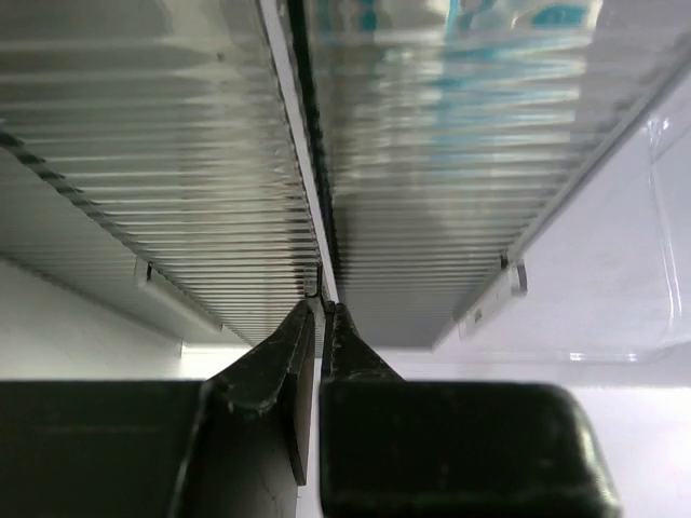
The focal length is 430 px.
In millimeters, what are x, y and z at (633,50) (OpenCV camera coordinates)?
(46, -33, 65)

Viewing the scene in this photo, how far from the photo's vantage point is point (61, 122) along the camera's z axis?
8.2 cm

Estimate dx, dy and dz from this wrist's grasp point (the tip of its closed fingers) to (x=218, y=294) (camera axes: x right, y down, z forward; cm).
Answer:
(-4.1, -0.5, 1.6)

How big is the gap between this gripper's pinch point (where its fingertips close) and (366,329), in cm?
6.5

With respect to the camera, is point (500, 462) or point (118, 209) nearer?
point (500, 462)

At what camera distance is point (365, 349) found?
0.099 m

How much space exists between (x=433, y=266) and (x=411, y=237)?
0.070 feet

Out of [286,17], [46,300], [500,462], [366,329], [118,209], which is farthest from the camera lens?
[366,329]

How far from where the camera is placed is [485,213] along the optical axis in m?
0.109

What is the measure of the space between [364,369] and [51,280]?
0.136 metres

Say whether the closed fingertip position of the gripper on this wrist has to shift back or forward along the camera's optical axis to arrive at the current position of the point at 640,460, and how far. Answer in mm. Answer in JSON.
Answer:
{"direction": "forward", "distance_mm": 614}

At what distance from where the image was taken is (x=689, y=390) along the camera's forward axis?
0.838 meters

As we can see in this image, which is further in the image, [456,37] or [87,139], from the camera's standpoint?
[87,139]

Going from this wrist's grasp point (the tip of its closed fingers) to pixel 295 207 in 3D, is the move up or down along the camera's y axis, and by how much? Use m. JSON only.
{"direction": "up", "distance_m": 0.031}

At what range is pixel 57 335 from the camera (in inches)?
6.42

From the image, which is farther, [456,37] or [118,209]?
[118,209]

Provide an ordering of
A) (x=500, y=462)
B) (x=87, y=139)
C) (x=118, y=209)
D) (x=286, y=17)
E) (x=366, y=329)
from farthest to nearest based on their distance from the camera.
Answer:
(x=366, y=329) > (x=118, y=209) > (x=87, y=139) > (x=286, y=17) > (x=500, y=462)

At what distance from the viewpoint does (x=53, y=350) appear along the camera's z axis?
161 mm

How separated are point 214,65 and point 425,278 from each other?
104 mm

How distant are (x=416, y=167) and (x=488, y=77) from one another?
2.6 cm

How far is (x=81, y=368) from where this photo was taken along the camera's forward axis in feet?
0.582

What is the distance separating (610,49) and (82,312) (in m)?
0.194

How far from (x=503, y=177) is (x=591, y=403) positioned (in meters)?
0.929

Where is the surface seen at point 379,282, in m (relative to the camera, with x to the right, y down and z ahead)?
(0.015, 0.007, 0.153)

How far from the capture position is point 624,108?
75 mm

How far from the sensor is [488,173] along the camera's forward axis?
94mm

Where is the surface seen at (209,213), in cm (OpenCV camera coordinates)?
(-3.3, -1.3, 11.0)
